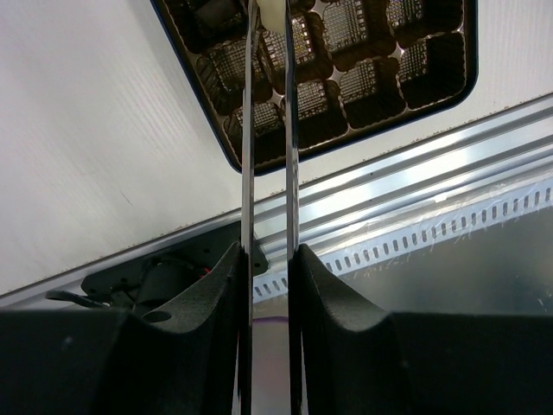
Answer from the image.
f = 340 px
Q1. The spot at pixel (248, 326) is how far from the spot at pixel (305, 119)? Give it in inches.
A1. Roughly 8.0 inches.

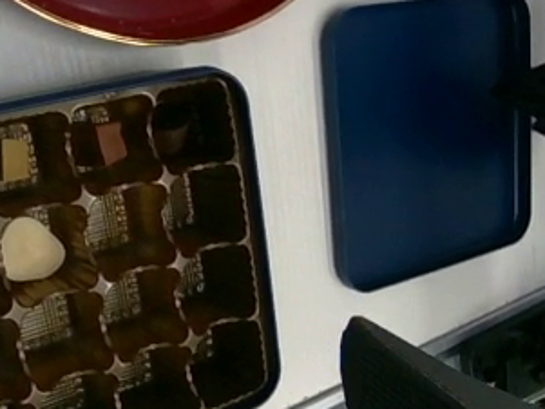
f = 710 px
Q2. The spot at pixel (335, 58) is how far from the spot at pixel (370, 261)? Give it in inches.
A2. Roughly 5.4 inches.

